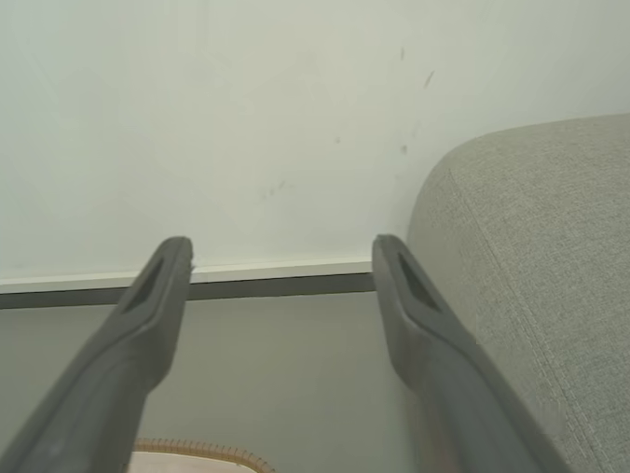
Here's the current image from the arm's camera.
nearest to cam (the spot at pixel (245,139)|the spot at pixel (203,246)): spot at pixel (245,139)
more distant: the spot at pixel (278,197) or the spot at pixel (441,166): spot at pixel (278,197)
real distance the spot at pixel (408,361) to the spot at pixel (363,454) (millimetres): 531
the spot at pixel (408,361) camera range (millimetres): 89
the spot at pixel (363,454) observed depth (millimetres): 558
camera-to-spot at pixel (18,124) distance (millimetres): 639
